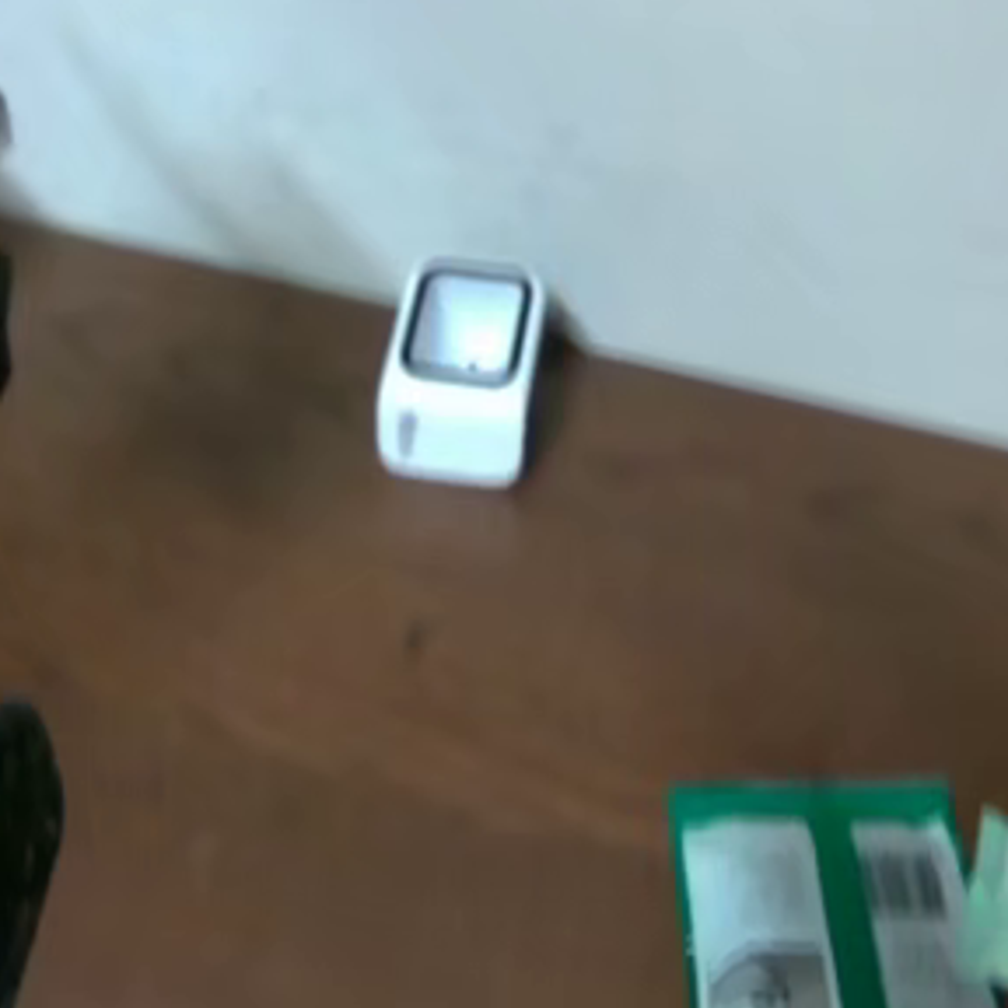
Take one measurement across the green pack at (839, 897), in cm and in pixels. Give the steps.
Actual size ≈ 12.7 cm
Opposite edges: (685, 900), (961, 895)
Size in the image = √((961 - 685)² + (900 - 895)²) = 276 px
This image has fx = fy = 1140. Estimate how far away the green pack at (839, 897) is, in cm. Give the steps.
Depth = focal length · actual size / size in the image = 1140 · 12.7 / 276 = 52.5 cm
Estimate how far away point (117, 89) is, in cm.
78.4
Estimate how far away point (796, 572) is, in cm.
67.2
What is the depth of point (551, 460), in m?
0.729
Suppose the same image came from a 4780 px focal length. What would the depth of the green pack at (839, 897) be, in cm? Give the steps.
Depth = focal length · actual size / size in the image = 4780 · 12.7 / 276 = 219.9 cm
